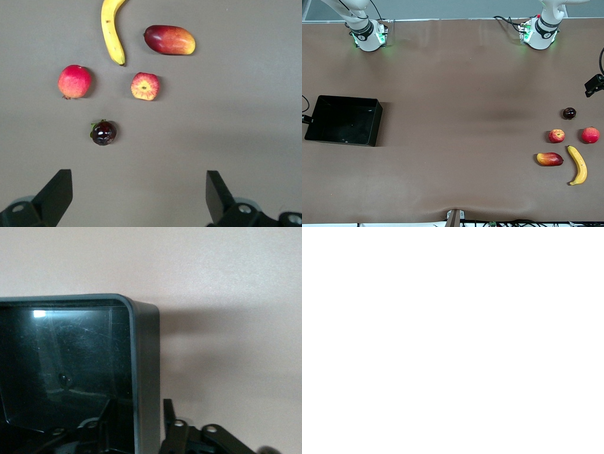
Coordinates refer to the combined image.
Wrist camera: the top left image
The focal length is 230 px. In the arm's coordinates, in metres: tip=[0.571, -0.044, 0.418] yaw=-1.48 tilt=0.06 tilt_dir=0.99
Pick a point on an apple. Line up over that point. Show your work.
Apple: at (145, 86)
Spot straight below the gripper: (157, 111)
Gap right in the image: about -0.023 m
Gap up in the image: about 0.066 m
Image right, in the arm's axes = (cos(yaw), sin(yaw)) = (cos(-1.48), sin(-1.48)) = (0.091, -0.996)
Image up, in the arm's axes = (-sin(yaw), cos(yaw)) = (0.996, 0.091)
Move = gap right * image right + gap up * image up = -0.023 * (0.091, -0.996) + 0.066 * (0.996, 0.091) = (0.064, 0.029) m
Target = tip + move = (0.571, -0.044) + (0.064, 0.029) = (0.635, -0.015) m
Length of the move = sqrt(0.064^2 + 0.029^2) = 0.070 m
Lined up before the move (within 0.02 m)? 0.070 >= 0.02, so no
